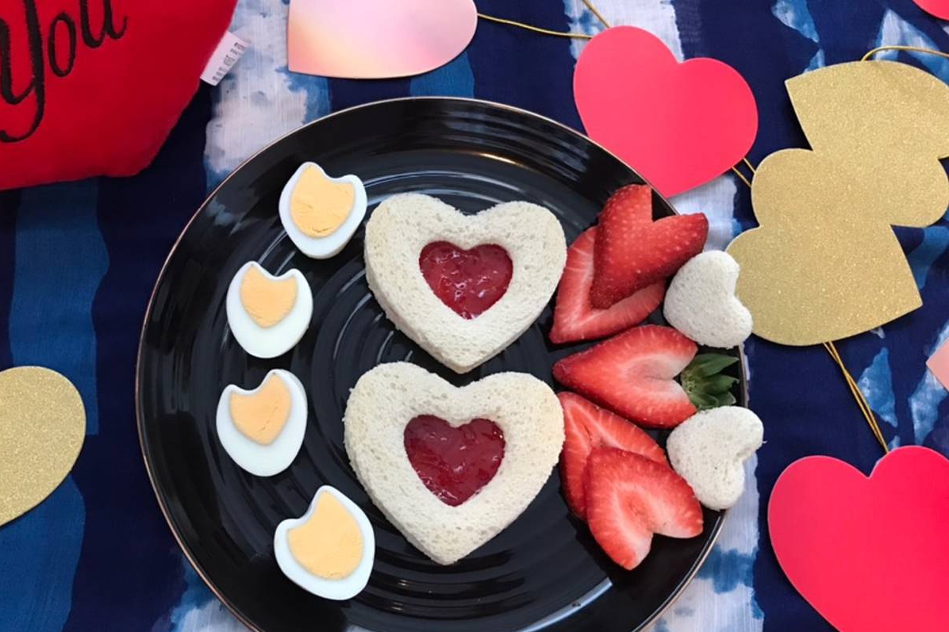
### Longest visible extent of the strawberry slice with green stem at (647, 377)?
Around 6.7 centimetres, longest side.

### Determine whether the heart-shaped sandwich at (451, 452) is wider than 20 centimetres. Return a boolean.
False

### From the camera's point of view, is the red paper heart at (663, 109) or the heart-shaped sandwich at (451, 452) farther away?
The red paper heart, by depth.

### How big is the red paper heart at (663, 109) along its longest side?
close to 8.0 centimetres

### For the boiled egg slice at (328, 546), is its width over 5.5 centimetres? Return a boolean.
False

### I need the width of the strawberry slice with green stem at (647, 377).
3.7 centimetres wide.

